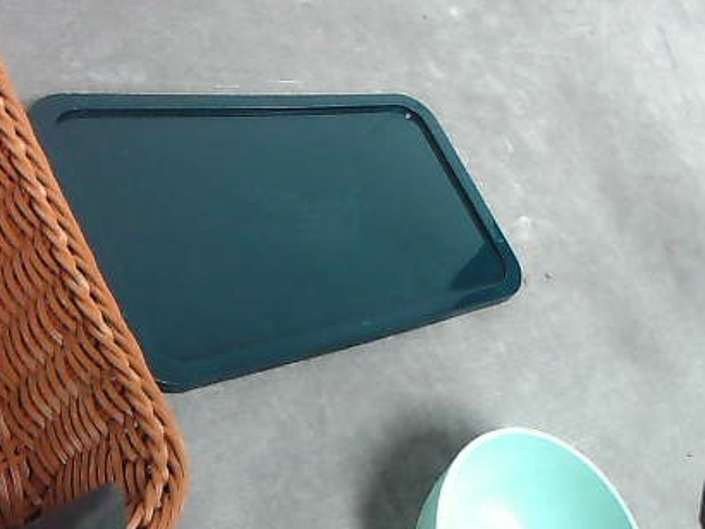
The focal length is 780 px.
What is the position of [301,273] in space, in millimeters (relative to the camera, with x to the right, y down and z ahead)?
(-26, 5, 413)

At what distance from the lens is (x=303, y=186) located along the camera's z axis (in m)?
0.45

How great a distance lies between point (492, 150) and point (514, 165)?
0.02 m

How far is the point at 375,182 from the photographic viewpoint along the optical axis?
48.1 cm

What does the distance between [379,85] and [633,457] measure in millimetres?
296

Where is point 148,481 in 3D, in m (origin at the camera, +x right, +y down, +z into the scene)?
(-0.068, 0.074, 0.266)

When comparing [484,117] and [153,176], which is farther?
[484,117]

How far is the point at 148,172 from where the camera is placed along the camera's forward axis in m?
0.40

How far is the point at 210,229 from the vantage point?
1.317 feet

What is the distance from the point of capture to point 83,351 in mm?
291

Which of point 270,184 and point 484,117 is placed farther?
point 484,117

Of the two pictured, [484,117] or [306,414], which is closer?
[306,414]

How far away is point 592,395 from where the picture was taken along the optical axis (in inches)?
18.72

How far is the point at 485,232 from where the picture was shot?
1.651 ft

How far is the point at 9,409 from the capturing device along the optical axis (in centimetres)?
30.7

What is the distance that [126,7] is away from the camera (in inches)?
18.26

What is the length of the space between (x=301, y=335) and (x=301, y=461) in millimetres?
65

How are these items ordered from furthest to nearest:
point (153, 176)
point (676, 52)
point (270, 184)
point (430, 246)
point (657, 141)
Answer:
point (676, 52) → point (657, 141) → point (430, 246) → point (270, 184) → point (153, 176)

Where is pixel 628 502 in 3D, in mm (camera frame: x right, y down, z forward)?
(162, 140, 442)

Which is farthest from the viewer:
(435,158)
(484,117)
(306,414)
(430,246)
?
(484,117)

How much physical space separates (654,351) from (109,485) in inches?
18.86

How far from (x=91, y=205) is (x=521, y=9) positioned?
47.0 centimetres

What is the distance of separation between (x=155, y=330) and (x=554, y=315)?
0.26m
